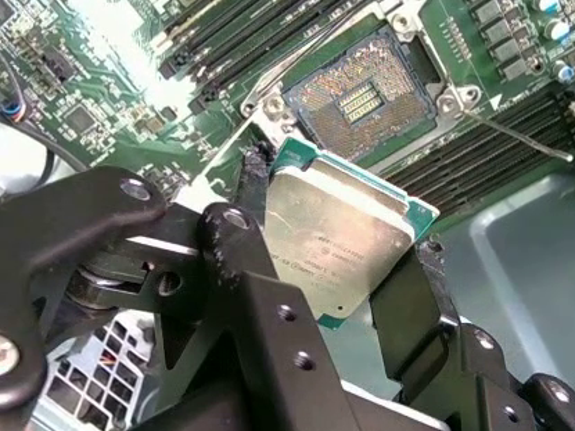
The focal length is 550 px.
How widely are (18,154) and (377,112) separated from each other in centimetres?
19.5

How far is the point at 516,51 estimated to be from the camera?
0.259m

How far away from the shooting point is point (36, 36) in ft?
0.862

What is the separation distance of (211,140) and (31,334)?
227 mm

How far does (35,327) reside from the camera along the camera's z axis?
0.068 metres

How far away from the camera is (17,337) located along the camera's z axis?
6.6 cm

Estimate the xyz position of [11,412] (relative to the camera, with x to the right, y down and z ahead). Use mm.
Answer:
(-31, 22, 60)

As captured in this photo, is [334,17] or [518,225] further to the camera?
[518,225]

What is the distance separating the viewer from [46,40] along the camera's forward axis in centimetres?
26.3

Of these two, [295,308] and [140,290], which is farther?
[140,290]

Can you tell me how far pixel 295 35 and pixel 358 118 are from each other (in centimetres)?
5.0

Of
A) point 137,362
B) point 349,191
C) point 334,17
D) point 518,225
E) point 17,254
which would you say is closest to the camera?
point 17,254

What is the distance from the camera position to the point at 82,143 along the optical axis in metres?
0.289

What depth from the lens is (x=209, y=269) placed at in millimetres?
104

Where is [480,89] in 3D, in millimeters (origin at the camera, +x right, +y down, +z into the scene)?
(94, -61, 271)

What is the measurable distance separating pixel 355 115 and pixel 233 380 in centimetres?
21.4

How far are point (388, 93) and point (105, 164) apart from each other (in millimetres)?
151

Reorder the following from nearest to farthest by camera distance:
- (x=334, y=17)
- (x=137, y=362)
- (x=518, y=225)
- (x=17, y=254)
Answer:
(x=17, y=254)
(x=334, y=17)
(x=518, y=225)
(x=137, y=362)

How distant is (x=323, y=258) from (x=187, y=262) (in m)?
0.051

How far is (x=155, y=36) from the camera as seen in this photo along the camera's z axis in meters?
0.261

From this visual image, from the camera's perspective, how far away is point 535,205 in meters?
0.290

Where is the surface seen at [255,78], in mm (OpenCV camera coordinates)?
(-15, -65, 269)

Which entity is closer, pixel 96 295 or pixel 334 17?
pixel 96 295
